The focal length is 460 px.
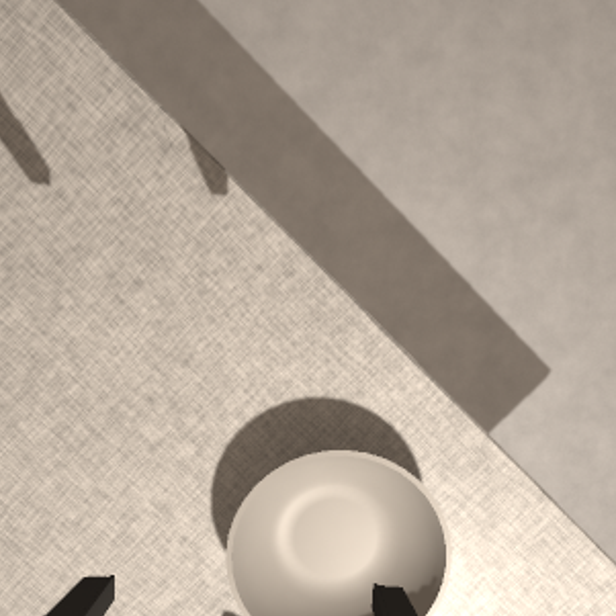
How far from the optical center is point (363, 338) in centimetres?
25.9

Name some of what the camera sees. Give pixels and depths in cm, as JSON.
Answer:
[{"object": "bowl", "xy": [334, 553], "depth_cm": 24.8}]

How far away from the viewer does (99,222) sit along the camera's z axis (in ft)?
0.852

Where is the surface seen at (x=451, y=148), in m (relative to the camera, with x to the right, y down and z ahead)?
(0.269, -0.286, 0.930)

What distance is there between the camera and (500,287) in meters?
0.919

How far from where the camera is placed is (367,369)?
258mm

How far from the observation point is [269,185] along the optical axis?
921 millimetres

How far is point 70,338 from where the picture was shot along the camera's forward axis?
256mm

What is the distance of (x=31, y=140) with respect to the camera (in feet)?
0.857

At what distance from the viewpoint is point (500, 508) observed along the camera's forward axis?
25.5cm
